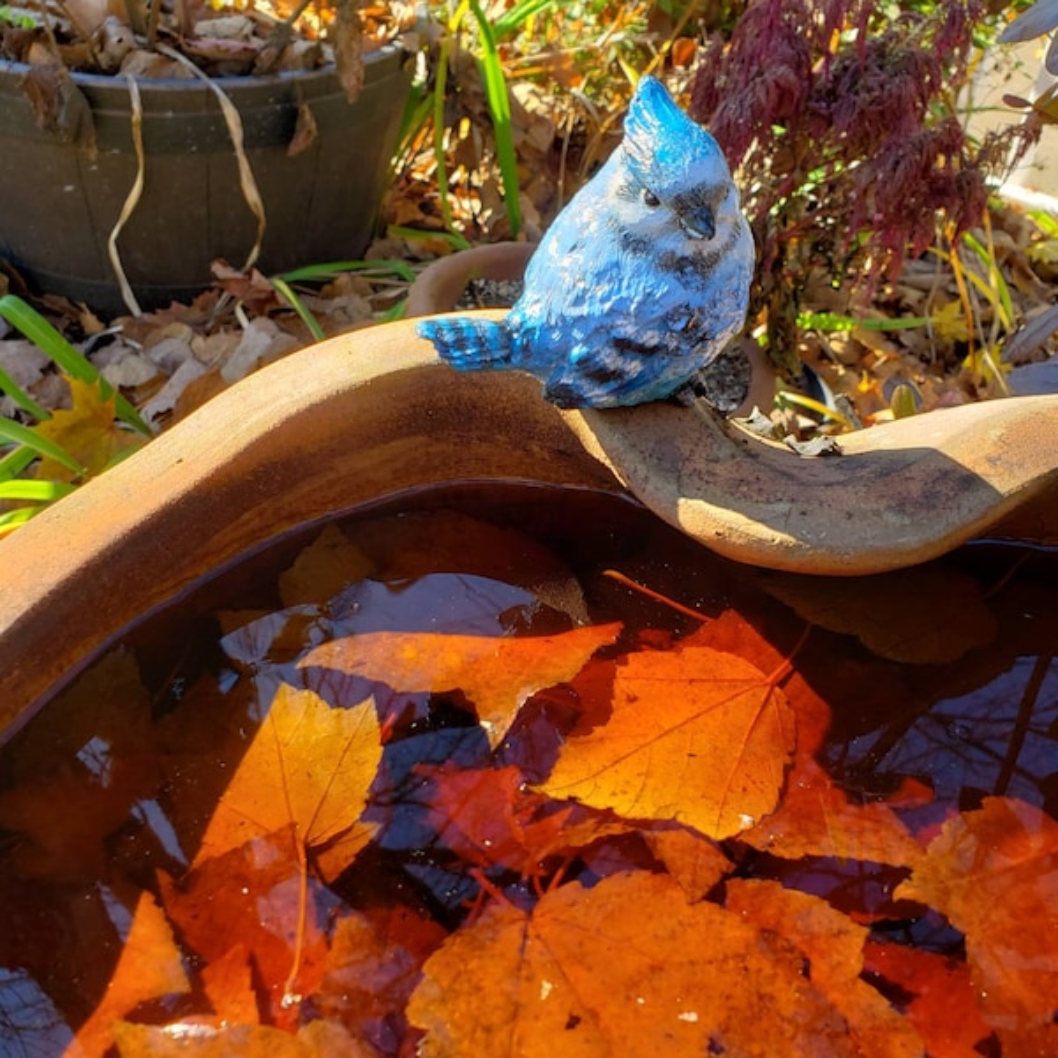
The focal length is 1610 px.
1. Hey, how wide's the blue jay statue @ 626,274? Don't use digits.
Eight centimetres
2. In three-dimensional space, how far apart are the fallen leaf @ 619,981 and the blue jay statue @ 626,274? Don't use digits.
Eighteen centimetres
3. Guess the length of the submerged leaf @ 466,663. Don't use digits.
Nine centimetres
